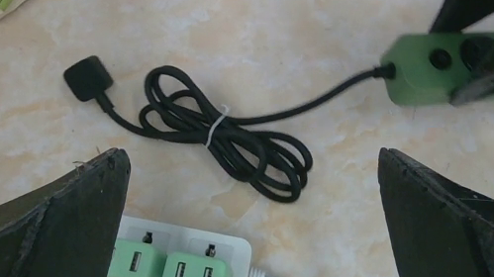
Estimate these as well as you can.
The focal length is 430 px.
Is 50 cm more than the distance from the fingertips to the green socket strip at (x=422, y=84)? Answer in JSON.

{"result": true}

